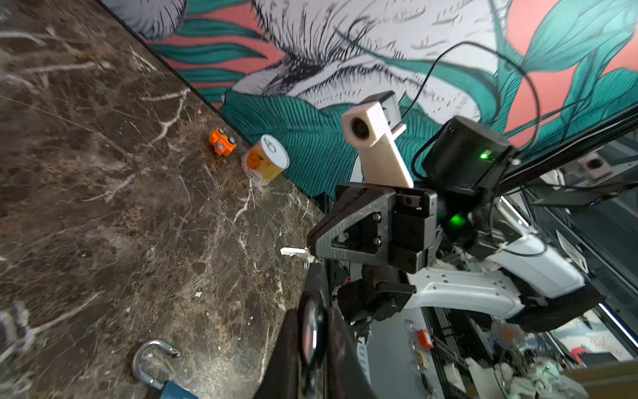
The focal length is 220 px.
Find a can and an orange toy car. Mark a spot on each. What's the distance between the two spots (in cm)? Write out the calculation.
Can: at (264, 161), depth ≈ 42.3 cm
Orange toy car: at (224, 143), depth ≈ 40.1 cm
Difference in the image plane ≈ 7.2 cm
Depth difference = 42.3 − 40.1 = 2.2 cm
Straight-line distance = √(difference in the image plane² + depth difference²) = √(7.2² + 2.2²) = 7.5 cm
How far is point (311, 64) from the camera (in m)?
0.483
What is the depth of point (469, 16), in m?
0.419
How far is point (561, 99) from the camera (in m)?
0.501
